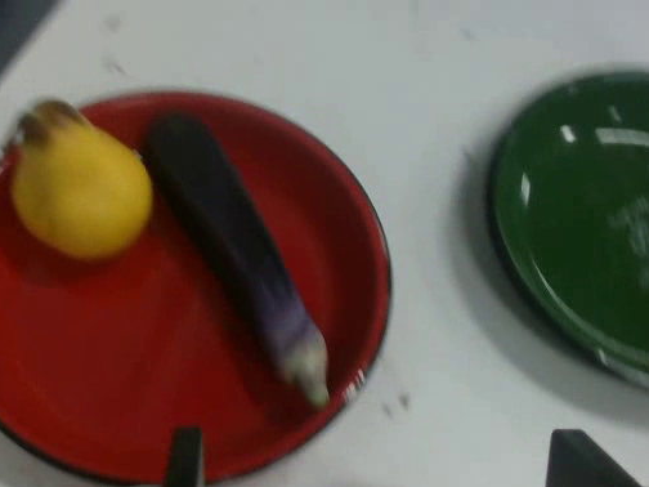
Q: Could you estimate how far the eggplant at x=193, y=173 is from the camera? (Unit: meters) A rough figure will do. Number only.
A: 0.45
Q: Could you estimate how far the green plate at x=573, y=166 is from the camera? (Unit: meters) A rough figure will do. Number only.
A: 0.50
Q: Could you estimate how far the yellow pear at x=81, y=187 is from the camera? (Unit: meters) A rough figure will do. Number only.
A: 0.41
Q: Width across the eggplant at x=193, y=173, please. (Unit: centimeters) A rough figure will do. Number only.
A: 4
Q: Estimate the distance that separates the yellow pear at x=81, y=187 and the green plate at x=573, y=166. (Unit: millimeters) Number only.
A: 307
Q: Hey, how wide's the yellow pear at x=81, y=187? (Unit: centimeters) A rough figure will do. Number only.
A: 8
